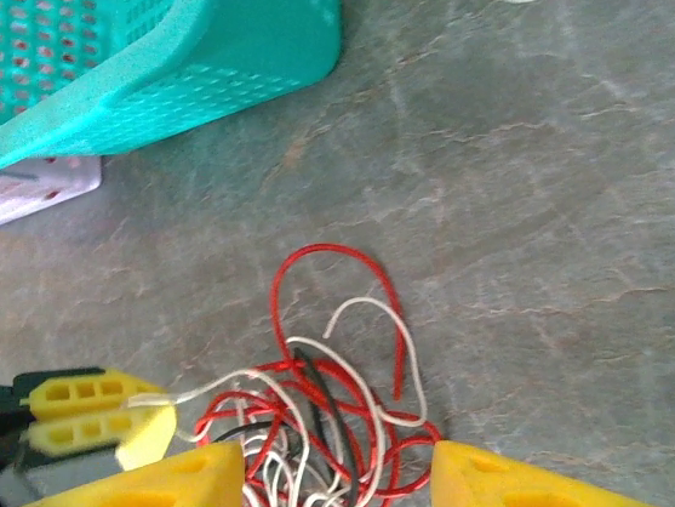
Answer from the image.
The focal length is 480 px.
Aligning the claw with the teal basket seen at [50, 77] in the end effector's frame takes 7.4 in to the left and 2.4 in up.
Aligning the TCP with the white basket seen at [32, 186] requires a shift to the left.
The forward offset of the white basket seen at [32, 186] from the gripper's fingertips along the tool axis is 9.8 in.
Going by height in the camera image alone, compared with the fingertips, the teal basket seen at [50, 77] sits higher.
